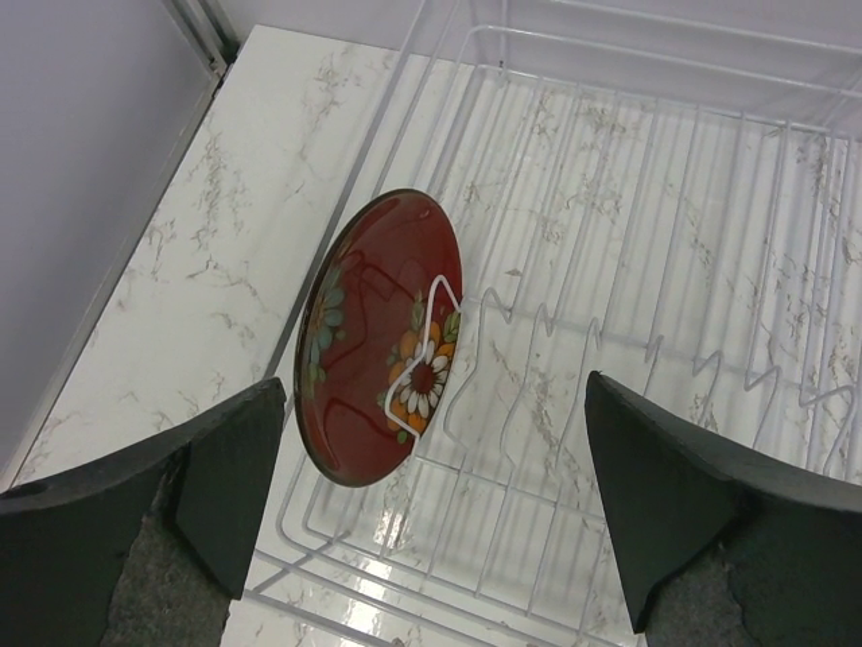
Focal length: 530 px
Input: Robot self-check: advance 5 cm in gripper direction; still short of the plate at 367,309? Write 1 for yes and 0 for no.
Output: 1
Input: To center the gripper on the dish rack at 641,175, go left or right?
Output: Right
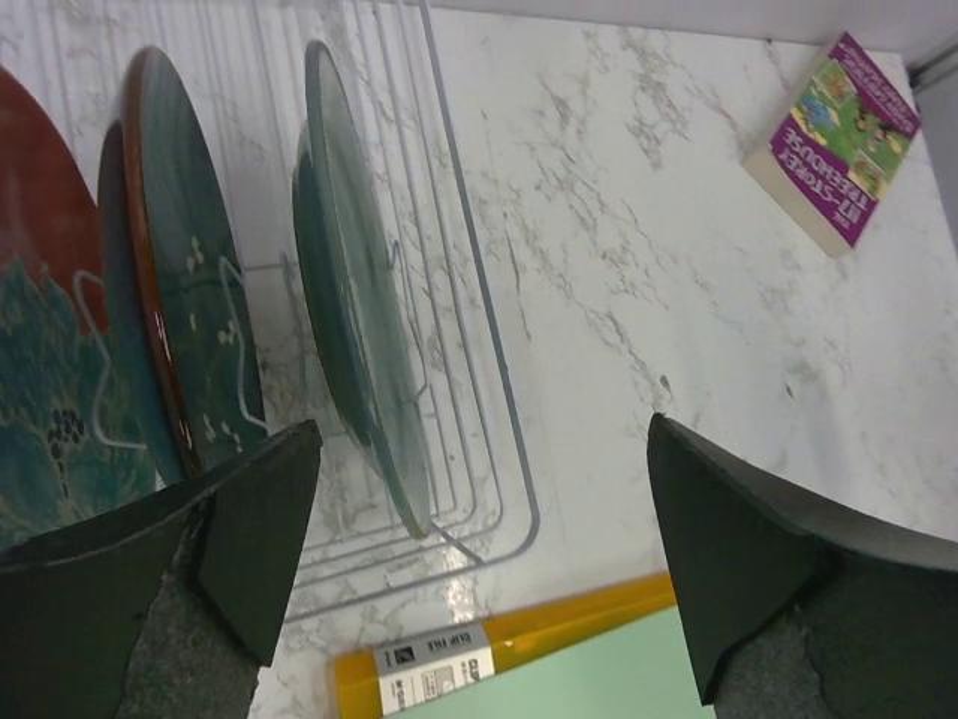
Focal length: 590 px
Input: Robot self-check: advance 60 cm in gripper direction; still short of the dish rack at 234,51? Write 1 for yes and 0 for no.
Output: 0
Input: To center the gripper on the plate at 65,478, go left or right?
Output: Left
